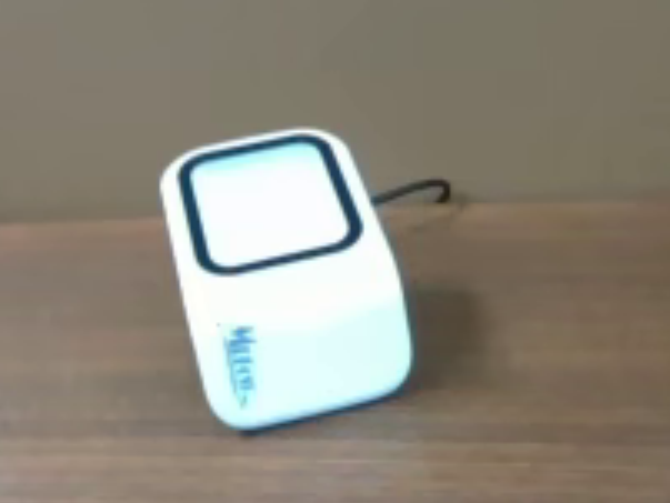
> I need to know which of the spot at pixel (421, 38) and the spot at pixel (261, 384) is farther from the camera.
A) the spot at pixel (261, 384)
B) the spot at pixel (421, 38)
B)
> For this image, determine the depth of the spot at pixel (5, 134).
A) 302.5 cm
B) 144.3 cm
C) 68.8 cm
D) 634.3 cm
C)
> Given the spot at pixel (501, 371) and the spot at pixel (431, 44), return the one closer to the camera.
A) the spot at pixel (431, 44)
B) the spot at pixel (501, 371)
B)
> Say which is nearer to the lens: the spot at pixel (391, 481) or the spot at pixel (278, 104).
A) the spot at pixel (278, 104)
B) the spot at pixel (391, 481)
B)
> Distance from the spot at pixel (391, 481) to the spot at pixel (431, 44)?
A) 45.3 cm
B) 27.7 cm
B)
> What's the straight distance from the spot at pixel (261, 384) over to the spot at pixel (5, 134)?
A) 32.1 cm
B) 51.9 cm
A)
